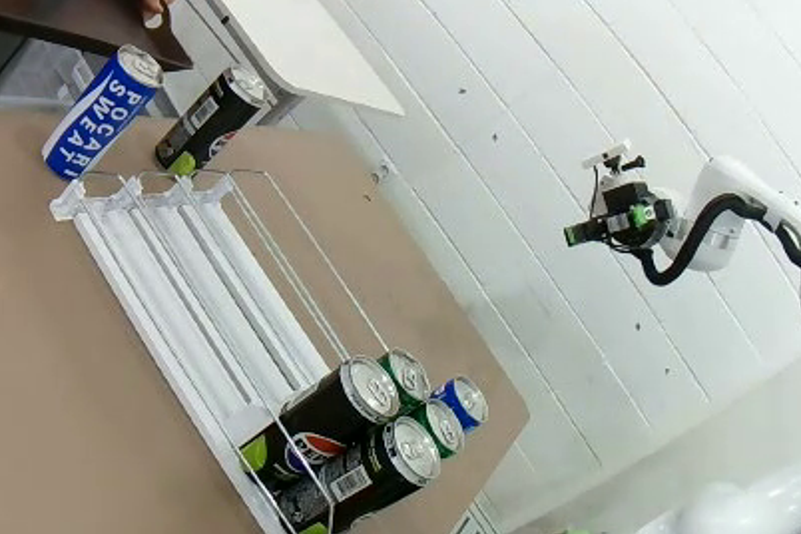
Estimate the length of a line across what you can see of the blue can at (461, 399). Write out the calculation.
Actual size ≈ 5.1 cm
Opposite edges: (446, 382), (483, 422)
Size in pixels = sqrt((483 - 446)^2 + (422 - 382)^2) = 54 px
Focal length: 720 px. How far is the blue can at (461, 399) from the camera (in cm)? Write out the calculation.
Distance from the camera = focal length * actual size / size in pixels = 720 * 5.1 / 54 = 68.0 cm
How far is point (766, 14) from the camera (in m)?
1.693
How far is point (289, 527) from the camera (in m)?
0.578
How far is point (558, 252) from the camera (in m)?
2.067
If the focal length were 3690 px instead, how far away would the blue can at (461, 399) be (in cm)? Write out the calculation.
Distance from the camera = focal length * actual size / size in pixels = 3690 * 5.1 / 54 = 348.5 cm
